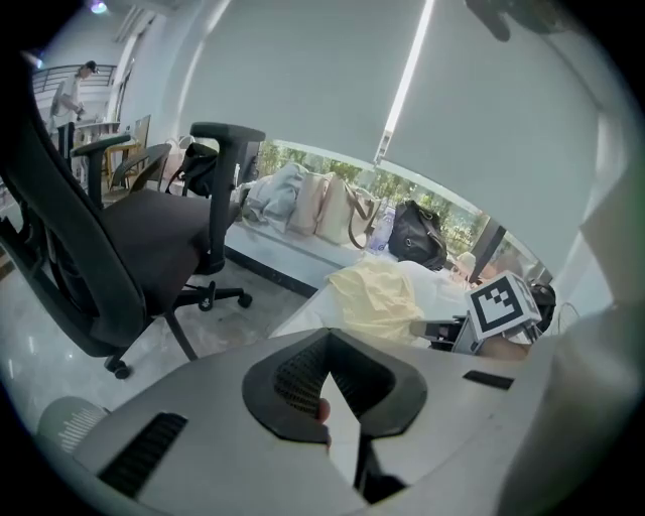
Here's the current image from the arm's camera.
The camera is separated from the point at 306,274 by 30.7 in.
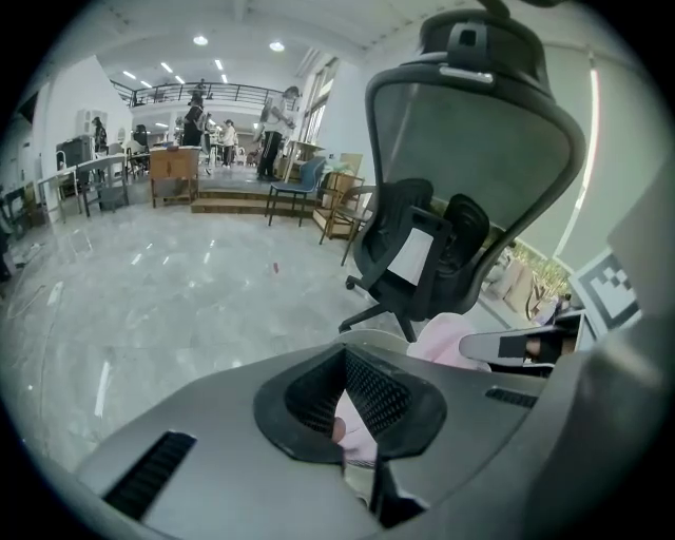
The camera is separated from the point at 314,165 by 58.3 in.
